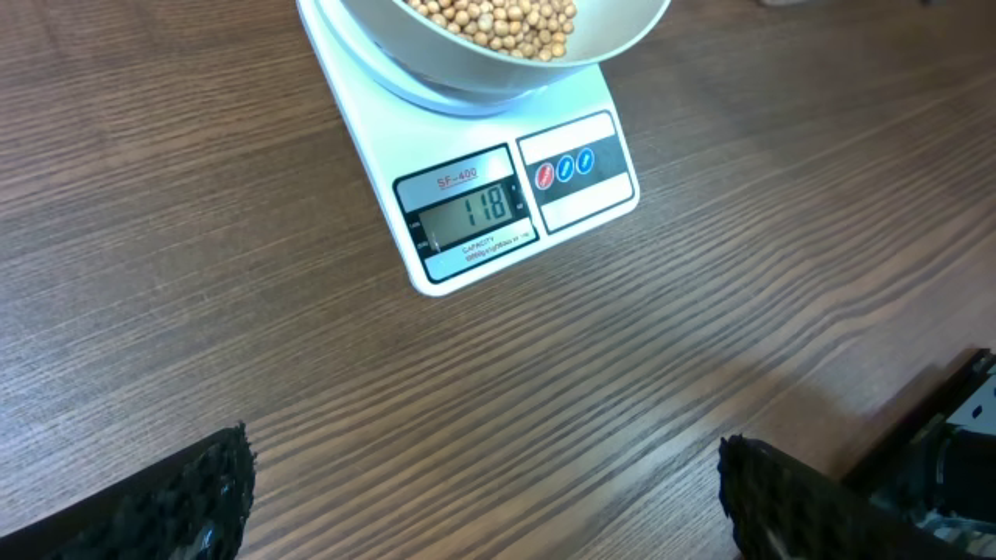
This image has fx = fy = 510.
With the gripper as reference, the white bowl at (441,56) sits to the left.
The scale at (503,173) is located 19.5 cm from the end effector's fingertips.
The image puts the white bowl at a depth of 19.1 cm.
In image space, the end effector points at the white bowl after moving up.
